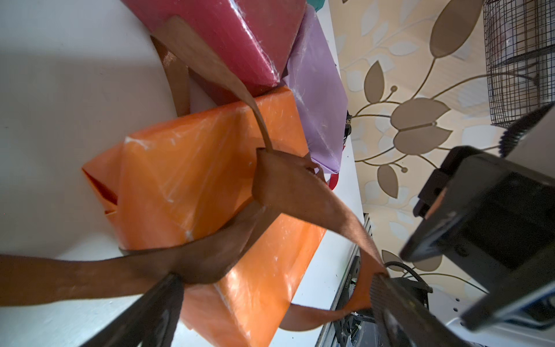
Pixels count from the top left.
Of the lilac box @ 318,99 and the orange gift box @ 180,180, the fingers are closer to the orange gift box.
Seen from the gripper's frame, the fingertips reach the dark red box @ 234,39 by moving 29 millimetres to the left, 105 millimetres up and 97 millimetres forward.
